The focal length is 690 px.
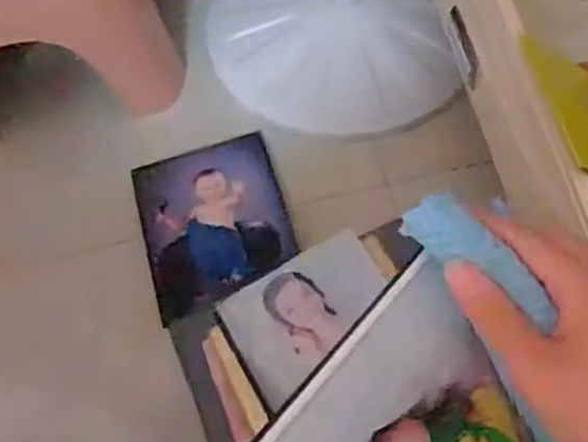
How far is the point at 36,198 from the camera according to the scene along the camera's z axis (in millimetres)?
891

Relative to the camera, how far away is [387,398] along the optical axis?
0.942ft

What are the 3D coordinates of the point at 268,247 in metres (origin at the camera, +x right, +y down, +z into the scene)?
(-0.026, 0.028, 0.767)

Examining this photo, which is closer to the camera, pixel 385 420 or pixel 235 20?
pixel 385 420

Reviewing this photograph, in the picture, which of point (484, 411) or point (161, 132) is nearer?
point (484, 411)

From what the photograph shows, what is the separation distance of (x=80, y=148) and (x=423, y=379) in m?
0.71

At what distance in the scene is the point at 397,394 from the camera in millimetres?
290

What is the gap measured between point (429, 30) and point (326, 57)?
0.14 metres

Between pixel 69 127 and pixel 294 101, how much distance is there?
0.927 feet

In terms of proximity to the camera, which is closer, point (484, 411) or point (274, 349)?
point (484, 411)

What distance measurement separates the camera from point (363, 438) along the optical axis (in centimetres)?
27.5

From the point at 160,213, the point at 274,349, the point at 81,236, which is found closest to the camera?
the point at 274,349

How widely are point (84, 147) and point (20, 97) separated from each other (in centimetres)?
9.6

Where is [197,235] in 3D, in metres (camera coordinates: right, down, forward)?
(-0.104, 0.015, 0.782)

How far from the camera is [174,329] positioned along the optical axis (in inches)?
28.85

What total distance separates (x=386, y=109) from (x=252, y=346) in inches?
14.79

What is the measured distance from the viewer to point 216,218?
2.586 ft

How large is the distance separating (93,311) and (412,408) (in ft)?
2.22

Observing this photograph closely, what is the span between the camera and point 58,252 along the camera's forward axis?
2.946 feet

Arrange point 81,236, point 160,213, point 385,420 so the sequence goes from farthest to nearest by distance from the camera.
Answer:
point 81,236
point 160,213
point 385,420

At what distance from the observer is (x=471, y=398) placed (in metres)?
0.30

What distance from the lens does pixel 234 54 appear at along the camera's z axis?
0.91 metres

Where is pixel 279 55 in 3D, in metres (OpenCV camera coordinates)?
(-0.017, -0.215, 0.890)
